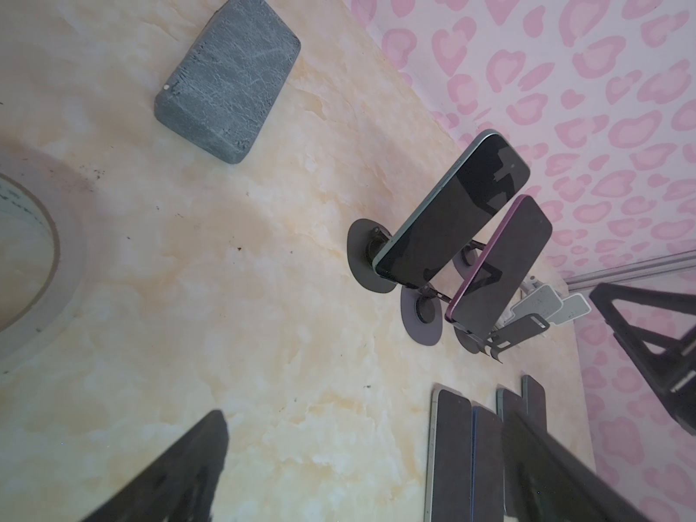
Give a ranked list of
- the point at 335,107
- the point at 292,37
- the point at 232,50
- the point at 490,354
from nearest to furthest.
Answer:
1. the point at 232,50
2. the point at 292,37
3. the point at 335,107
4. the point at 490,354

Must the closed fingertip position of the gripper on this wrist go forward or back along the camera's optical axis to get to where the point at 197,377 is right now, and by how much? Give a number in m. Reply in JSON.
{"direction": "forward", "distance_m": 0.108}

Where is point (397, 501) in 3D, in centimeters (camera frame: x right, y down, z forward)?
(4.7, 21.2, 27.3)

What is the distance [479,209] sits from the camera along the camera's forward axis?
0.251 meters

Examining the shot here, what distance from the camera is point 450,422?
334mm

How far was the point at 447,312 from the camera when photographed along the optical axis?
0.298 m

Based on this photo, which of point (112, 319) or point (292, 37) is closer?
point (112, 319)

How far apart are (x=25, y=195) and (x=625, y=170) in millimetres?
833

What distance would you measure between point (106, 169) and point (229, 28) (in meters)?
0.148

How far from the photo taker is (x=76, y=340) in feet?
0.563

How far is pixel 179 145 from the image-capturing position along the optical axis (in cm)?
23.5

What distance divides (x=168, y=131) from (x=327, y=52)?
0.823 ft

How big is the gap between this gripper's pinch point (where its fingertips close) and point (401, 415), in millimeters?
237

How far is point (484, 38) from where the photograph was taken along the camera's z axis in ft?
1.507

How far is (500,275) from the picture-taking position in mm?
305

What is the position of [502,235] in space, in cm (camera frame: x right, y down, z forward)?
(15.9, -2.4, 29.1)

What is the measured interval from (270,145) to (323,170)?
2.40 inches

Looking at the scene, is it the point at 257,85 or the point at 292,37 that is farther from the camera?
the point at 292,37

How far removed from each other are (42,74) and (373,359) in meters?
0.316

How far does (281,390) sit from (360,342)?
3.61 inches

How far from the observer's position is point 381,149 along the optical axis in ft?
1.330

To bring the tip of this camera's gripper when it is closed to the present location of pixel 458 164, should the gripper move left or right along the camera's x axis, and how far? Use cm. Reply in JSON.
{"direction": "right", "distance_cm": 8.0}

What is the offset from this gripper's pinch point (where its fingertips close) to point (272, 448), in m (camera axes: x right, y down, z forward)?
(-0.059, 0.079, 0.125)

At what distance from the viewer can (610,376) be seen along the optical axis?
694 mm

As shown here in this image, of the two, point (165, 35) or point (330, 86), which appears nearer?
point (165, 35)

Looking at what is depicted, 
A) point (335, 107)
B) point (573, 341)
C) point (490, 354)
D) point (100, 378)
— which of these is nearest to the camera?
point (100, 378)

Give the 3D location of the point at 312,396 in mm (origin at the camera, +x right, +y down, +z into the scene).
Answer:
(-30, 107, 248)
